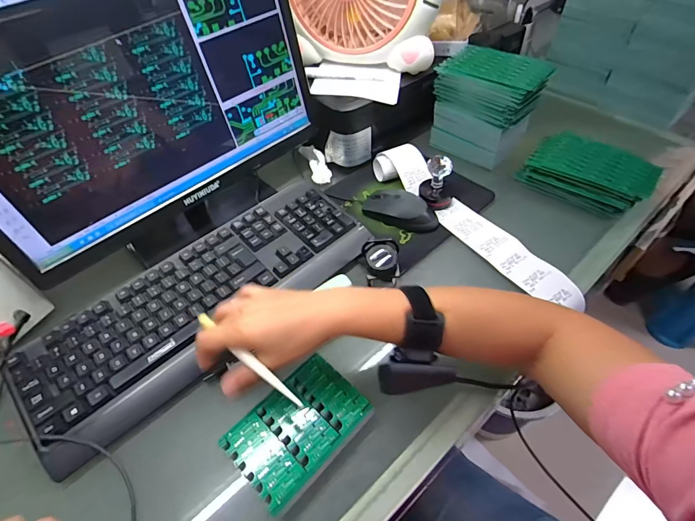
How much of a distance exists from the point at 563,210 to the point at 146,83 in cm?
59.7

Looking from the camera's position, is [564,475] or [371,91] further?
[564,475]

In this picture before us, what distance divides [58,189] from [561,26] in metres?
0.83

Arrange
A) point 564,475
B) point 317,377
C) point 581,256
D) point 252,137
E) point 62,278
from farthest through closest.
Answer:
point 564,475 → point 581,256 → point 252,137 → point 62,278 → point 317,377

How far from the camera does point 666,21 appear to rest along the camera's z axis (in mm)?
555

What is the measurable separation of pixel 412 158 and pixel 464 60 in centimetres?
16.7

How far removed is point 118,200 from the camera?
0.63 meters

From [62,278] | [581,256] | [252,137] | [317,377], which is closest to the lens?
[317,377]

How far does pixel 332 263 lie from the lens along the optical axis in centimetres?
50.7

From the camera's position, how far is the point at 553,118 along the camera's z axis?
0.72 metres

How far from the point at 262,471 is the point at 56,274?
1.100 feet

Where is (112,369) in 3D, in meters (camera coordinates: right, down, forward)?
(-0.252, 0.116, 0.413)

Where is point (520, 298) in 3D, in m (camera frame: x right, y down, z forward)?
(0.167, 0.037, 0.371)

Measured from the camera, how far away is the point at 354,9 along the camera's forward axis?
1.853 feet

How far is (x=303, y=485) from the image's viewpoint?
343 millimetres

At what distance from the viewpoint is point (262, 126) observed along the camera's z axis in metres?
0.56

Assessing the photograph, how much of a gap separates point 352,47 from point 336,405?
0.52 m

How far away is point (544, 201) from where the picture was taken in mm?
609

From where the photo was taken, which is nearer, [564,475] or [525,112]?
[525,112]

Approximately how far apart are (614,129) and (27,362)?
92.0 cm

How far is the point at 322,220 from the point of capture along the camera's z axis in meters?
0.54

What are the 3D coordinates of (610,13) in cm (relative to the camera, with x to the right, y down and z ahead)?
(43.4, -40.8, 63.5)

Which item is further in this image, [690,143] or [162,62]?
[690,143]
